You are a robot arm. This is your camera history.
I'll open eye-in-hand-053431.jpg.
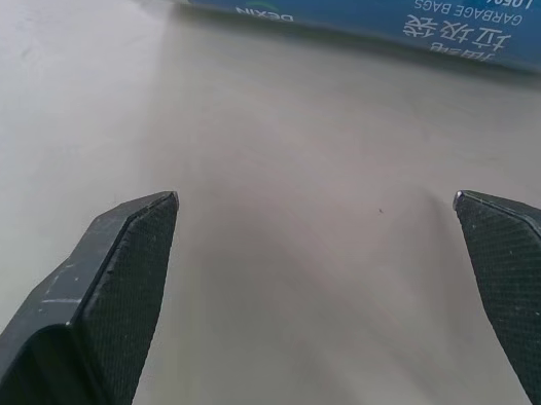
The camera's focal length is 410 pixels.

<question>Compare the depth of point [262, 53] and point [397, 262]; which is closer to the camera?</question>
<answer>Point [397, 262] is in front.</answer>
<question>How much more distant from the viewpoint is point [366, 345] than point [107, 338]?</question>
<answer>It's 0.032m farther away.</answer>
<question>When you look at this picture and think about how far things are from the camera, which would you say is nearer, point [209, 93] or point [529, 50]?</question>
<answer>Point [529, 50], by the look of it.</answer>
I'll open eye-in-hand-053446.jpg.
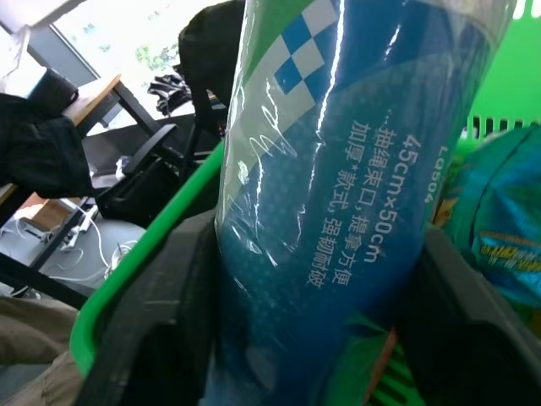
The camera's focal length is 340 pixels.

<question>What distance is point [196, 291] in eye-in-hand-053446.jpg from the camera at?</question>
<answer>0.062m or so.</answer>
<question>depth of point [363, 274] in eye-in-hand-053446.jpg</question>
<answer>It's 0.063m away.</answer>
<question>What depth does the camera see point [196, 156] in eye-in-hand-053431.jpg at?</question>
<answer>It's 0.116m away.</answer>
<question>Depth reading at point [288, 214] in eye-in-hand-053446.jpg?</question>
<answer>It's 0.062m away.</answer>
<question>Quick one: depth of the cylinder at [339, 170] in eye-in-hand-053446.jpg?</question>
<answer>Around 0.059m.</answer>
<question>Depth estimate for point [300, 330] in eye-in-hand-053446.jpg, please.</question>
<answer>It's 0.067m away.</answer>
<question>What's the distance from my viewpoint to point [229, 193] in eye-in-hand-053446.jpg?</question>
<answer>The camera is 0.071m from point [229, 193] in eye-in-hand-053446.jpg.</answer>
